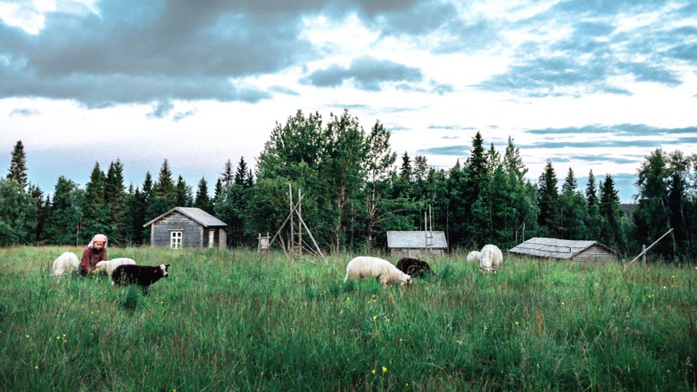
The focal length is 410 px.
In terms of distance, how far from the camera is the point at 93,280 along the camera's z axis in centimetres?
929

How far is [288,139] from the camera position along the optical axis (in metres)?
45.2

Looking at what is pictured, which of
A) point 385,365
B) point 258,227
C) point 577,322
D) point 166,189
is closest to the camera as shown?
point 385,365

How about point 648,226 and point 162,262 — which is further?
point 648,226

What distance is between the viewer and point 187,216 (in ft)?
145

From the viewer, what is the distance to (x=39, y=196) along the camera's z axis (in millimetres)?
65625

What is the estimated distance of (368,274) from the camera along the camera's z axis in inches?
397

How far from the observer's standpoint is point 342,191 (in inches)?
1657

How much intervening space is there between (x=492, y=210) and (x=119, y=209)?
5354 cm

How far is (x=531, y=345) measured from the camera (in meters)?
4.41

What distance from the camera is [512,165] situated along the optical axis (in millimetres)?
52969

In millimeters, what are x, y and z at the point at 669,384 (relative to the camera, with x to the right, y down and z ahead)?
(3019, 1770, 3854)

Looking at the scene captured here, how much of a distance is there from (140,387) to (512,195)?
47.4 meters

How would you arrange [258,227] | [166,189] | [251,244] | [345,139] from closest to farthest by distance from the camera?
[258,227] < [345,139] < [251,244] < [166,189]

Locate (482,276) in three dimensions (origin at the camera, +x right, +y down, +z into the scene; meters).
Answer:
(3.46, 2.06, 10.53)

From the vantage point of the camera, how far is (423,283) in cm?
924

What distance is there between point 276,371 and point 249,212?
97.3ft

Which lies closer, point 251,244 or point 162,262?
point 162,262

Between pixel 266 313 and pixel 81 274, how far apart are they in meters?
7.01

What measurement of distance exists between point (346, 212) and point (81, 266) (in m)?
33.3

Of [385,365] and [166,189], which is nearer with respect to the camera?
[385,365]

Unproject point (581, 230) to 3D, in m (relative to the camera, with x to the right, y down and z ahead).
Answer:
(34.68, 5.19, 61.06)

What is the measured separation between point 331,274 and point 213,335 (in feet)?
21.9
